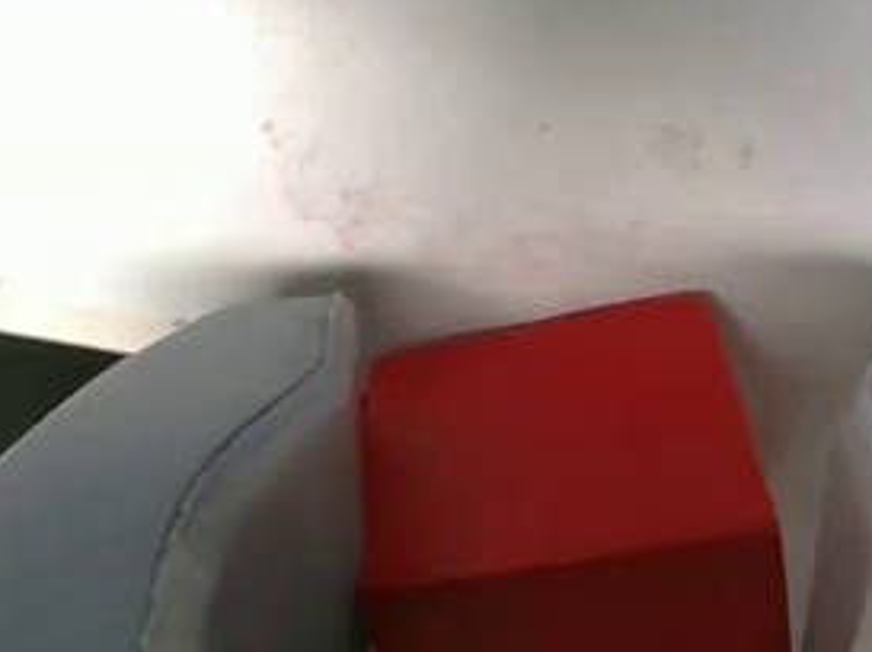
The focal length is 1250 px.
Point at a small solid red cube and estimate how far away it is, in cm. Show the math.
Location: (570, 570)
Endpoints: (365, 598), (772, 517)
Size in pixels = sqrt((772 - 365)**2 + (598 - 517)**2) = 415 px
Physical size ~ 3.9 cm
Depth = focal length * physical size / size in pixels = 1250 * 3.9 / 415 = 11.7 cm
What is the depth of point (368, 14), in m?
0.129
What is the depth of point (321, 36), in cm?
13.1
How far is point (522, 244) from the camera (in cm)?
14.3
